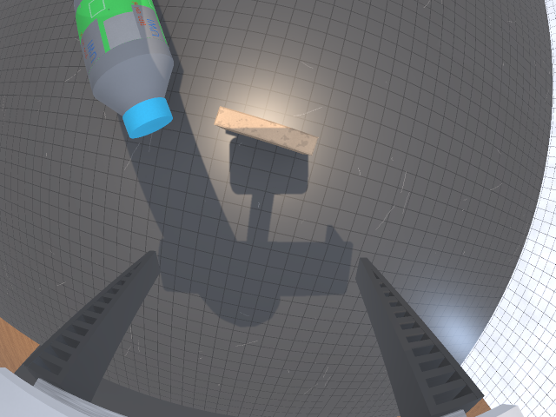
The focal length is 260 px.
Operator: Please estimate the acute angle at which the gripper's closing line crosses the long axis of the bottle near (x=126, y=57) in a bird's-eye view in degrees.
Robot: Approximately 66°
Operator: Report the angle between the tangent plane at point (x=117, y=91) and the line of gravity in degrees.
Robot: Approximately 55°
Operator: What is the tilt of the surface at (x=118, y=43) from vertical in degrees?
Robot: Approximately 73°
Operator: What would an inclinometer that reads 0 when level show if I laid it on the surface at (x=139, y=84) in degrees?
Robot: Approximately 42°
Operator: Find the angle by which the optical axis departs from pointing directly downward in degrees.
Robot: Approximately 14°
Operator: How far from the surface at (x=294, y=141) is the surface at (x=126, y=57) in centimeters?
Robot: Approximately 10.5 cm
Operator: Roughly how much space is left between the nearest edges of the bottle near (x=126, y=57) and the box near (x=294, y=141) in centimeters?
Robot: Approximately 3.0 cm
